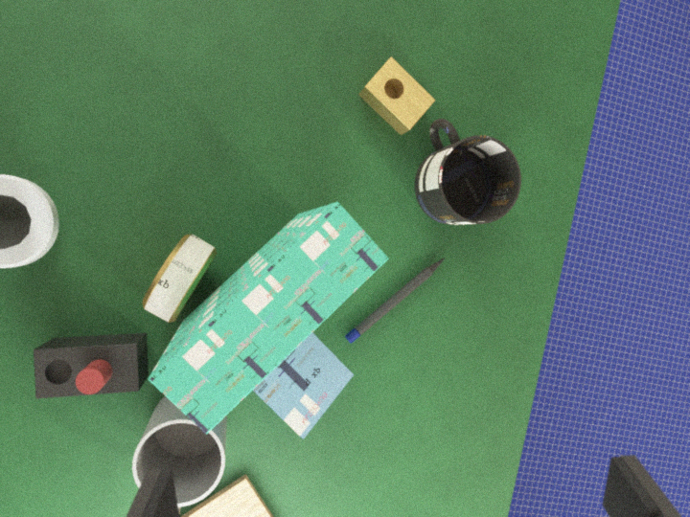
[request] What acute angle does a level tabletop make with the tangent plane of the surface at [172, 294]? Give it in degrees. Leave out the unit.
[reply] 16
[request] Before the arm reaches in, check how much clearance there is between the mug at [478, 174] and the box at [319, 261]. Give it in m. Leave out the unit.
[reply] 0.114
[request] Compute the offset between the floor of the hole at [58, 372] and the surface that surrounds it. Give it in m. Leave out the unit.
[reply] 0.008
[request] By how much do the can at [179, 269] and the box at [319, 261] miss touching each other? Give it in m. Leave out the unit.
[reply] 0.008
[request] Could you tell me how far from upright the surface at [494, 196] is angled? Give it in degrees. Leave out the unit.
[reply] 1
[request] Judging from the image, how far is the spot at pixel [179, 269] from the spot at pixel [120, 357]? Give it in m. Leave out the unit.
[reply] 0.106
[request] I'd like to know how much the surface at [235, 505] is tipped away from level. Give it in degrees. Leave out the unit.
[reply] 0
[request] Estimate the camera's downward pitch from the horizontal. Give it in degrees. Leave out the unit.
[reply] 78
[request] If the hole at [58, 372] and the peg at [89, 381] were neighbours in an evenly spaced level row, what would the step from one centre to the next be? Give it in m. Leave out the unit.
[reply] 0.035
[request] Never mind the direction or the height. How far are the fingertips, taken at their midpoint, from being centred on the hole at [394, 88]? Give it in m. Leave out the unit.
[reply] 0.249
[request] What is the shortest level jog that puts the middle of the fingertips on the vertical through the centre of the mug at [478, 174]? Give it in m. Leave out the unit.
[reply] 0.239
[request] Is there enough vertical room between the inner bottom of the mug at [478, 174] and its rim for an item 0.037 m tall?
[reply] yes
